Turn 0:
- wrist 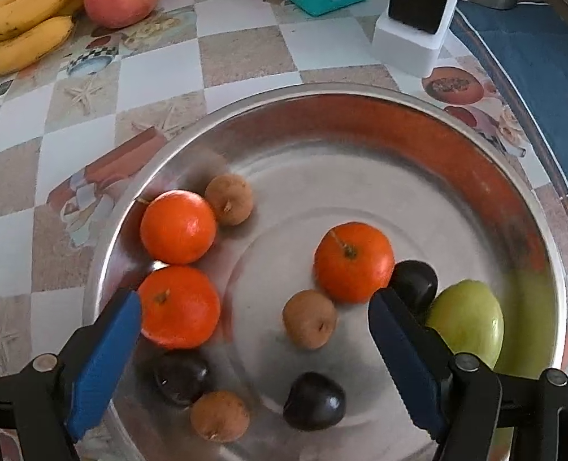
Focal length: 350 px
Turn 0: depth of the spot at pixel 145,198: 0.161 metres
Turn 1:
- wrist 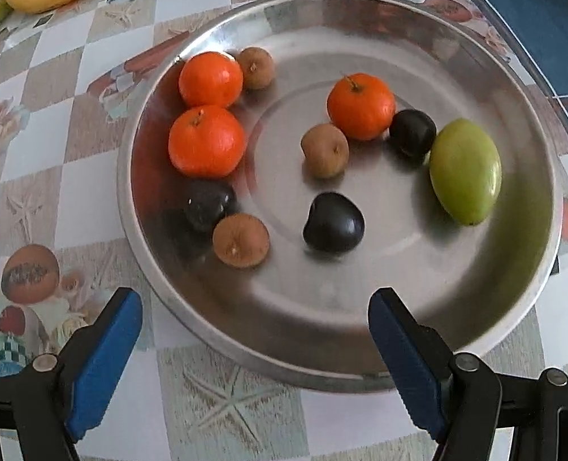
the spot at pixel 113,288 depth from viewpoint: 0.166 metres
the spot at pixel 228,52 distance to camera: 0.195 metres
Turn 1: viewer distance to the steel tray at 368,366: 0.124 metres
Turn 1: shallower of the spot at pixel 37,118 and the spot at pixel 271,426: the spot at pixel 271,426
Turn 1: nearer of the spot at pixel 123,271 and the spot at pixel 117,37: the spot at pixel 123,271
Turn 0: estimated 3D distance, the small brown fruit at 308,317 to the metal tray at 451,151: 0.117 metres
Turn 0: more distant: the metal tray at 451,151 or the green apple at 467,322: the metal tray
